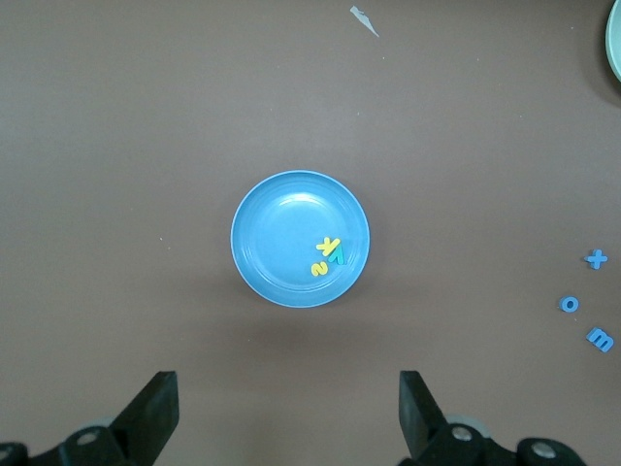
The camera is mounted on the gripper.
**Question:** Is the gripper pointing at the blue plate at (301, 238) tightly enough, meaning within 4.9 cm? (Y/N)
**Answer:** Y

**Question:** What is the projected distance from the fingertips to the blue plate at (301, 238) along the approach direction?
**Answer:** Approx. 392 mm.

